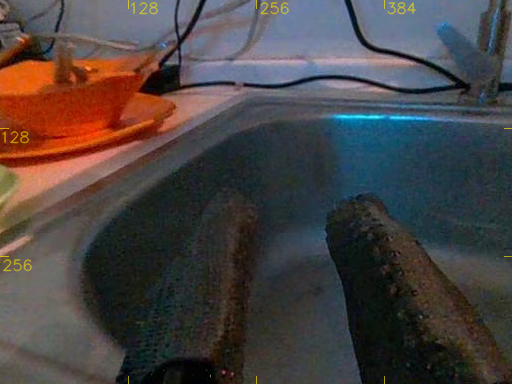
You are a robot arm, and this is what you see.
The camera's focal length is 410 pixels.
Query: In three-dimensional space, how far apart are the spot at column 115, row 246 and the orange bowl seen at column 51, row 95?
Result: 6.5 in
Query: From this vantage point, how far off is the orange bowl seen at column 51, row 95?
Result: 13.4 in
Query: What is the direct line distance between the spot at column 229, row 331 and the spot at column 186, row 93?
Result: 19.7 in
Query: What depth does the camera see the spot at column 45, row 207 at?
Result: 10.5 in
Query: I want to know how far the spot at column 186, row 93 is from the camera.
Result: 20.9 in
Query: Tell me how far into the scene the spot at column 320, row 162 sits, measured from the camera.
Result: 17.0 in
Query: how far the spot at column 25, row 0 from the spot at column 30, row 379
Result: 27.8 in
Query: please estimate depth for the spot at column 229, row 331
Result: 2.4 in
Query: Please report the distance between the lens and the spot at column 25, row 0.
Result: 26.0 in
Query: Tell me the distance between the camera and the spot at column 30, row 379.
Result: 5.7 in
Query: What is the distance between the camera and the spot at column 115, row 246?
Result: 9.9 in
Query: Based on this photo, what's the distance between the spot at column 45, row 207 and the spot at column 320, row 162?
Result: 10.5 in
